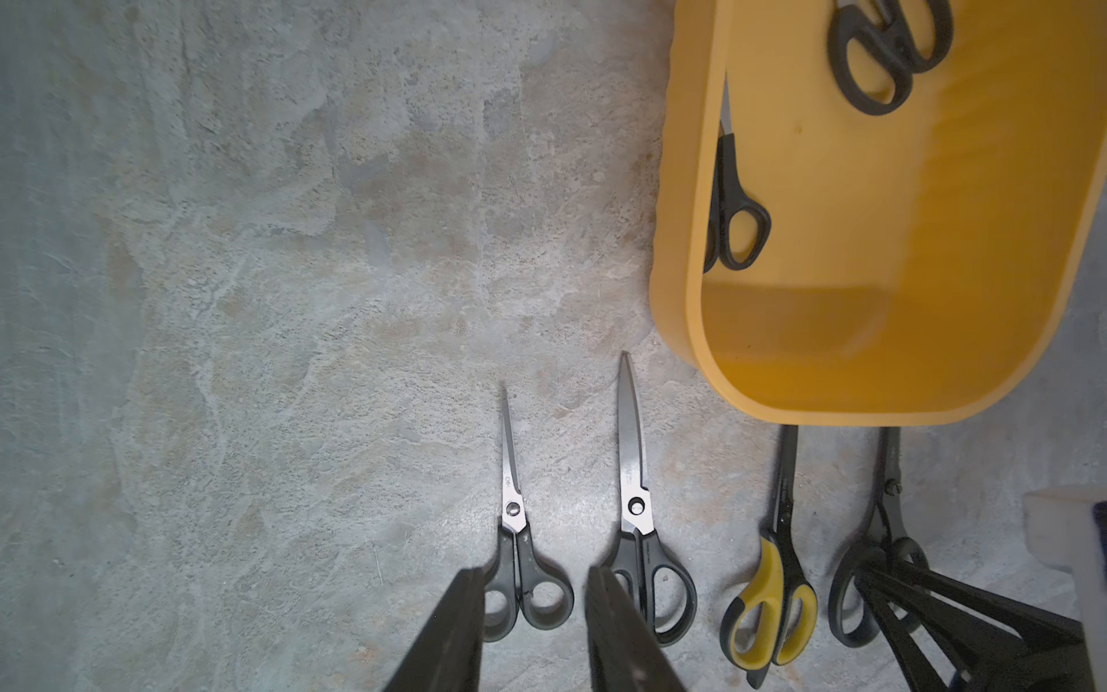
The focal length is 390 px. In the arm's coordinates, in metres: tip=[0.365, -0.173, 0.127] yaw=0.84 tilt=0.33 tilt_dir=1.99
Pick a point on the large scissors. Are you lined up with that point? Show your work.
Large scissors: pixel (640, 556)
Spot straight below the gripper: (513, 425)
Error right in the picture ≈ 0.072 m
Error up in the picture ≈ -0.076 m
Picture right, in the arm's axes = (cos(yaw), sin(yaw)) = (cos(0.84), sin(0.84)) = (0.667, 0.745)
Picture up, in the arm's axes = (-sin(yaw), cos(yaw)) = (-0.745, 0.667)
Move = error right × picture right + error up × picture up = 0.072 × (0.667, 0.745) + (-0.076) × (-0.745, 0.667) = (0.105, 0.003) m
New position = tip + move = (0.365, -0.173) + (0.105, 0.003) = (0.470, -0.170) m
Length of the move = √(0.105² + 0.003²) = 0.105 m
Lined up (within 0.02 m)? 0.105 ≥ 0.02, so no
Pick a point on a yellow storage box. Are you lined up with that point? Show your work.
Yellow storage box: pixel (889, 315)
Spot straight below the gripper: (513, 425)
Error right in the picture ≈ 0.204 m
Error up in the picture ≈ 0.051 m
Picture right, in the arm's axes = (cos(yaw), sin(yaw)) = (cos(0.84), sin(0.84)) = (0.667, 0.745)
Picture up, in the arm's axes = (-sin(yaw), cos(yaw)) = (-0.745, 0.667)
Move = error right × picture right + error up × picture up = 0.204 × (0.667, 0.745) + 0.051 × (-0.745, 0.667) = (0.098, 0.186) m
New position = tip + move = (0.365, -0.173) + (0.098, 0.186) = (0.463, 0.013) m
Length of the move = √(0.098² + 0.186²) = 0.210 m
Lined up (within 0.02 m)? 0.210 ≥ 0.02, so no
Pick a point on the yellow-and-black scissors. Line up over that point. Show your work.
Yellow-and-black scissors: pixel (778, 587)
Spot straight below the gripper: (513, 425)
Error right in the picture ≈ 0.157 m
Error up in the picture ≈ -0.100 m
Picture right, in the arm's axes = (cos(yaw), sin(yaw)) = (cos(0.84), sin(0.84)) = (0.667, 0.745)
Picture up, in the arm's axes = (-sin(yaw), cos(yaw)) = (-0.745, 0.667)
Move = error right × picture right + error up × picture up = 0.157 × (0.667, 0.745) + (-0.100) × (-0.745, 0.667) = (0.179, 0.050) m
New position = tip + move = (0.365, -0.173) + (0.179, 0.050) = (0.544, -0.123) m
Length of the move = √(0.179² + 0.050²) = 0.186 m
Lined up before the move (within 0.02 m)? 0.186 ≥ 0.02, so no
